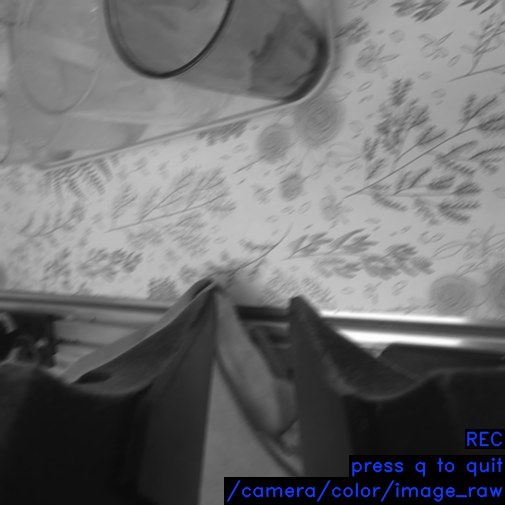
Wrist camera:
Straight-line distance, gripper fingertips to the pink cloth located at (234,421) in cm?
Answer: 20 cm
